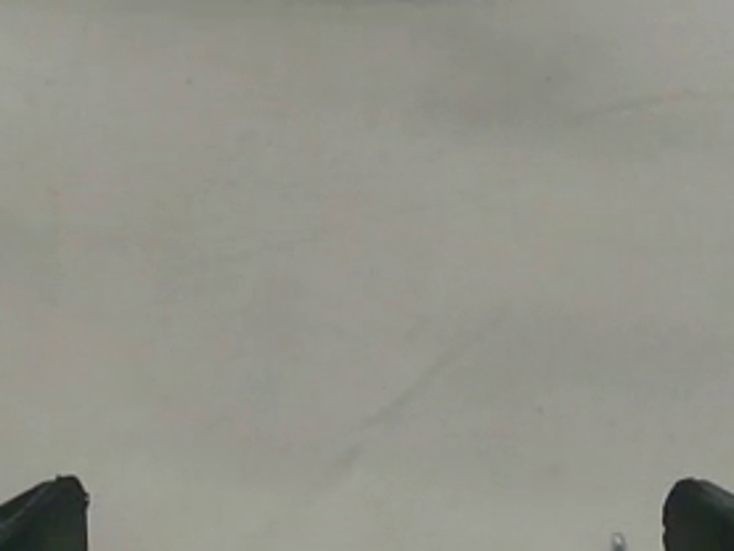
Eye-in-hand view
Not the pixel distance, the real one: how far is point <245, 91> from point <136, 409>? 9.4 centimeters
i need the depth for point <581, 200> 25.5 centimeters
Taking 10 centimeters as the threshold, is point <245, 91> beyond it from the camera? yes
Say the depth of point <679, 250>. 25.5 centimeters
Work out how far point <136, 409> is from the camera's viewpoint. 29.0 centimeters
